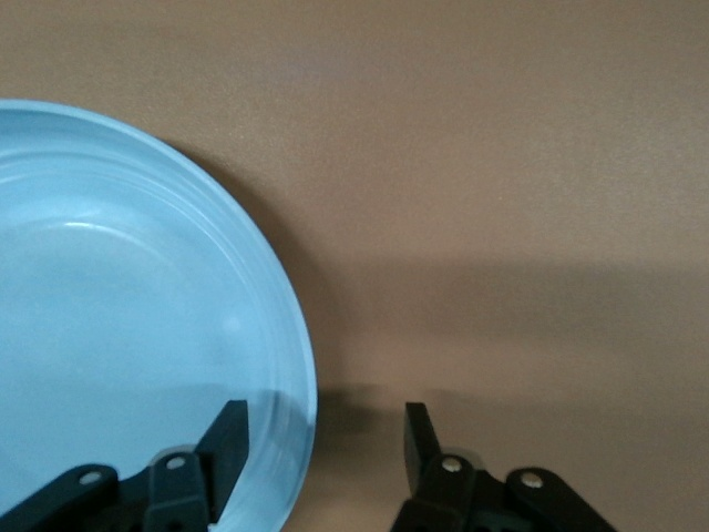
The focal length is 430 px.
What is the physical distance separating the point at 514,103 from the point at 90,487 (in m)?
0.17

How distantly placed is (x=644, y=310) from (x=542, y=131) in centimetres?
8.0

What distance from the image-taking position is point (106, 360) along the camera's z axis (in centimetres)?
16.2

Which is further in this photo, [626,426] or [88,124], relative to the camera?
[626,426]

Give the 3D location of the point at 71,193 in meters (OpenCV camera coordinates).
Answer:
(-0.103, -0.027, 0.154)

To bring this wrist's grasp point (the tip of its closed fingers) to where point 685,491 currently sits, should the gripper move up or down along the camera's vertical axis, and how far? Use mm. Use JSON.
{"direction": "down", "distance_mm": 31}

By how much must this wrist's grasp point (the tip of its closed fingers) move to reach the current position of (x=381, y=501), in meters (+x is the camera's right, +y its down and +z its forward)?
(0.021, 0.036, 0.011)

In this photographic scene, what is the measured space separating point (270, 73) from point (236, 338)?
0.323 feet

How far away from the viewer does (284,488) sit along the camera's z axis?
0.502 ft

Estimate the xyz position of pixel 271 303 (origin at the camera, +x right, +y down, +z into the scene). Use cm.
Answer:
(-3.0, 1.3, 15.2)

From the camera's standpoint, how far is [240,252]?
0.496ft

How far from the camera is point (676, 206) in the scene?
15.9 centimetres

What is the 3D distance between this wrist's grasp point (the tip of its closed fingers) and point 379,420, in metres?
0.02

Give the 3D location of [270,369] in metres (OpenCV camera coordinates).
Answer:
(-0.032, 0.038, 0.158)

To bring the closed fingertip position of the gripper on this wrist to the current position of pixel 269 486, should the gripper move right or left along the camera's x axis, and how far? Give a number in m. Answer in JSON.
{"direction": "left", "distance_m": 0.021}

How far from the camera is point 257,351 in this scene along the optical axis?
0.519 feet

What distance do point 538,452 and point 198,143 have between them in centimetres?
18.0

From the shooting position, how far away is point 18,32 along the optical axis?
0.515 ft

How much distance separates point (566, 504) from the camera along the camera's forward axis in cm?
9.6

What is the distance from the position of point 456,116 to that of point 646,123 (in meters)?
0.07

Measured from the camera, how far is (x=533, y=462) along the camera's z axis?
172 mm

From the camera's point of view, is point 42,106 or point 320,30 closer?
point 42,106

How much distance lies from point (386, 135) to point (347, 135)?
1.4 centimetres

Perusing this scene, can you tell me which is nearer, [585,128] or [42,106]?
[42,106]

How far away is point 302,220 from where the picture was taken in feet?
0.53
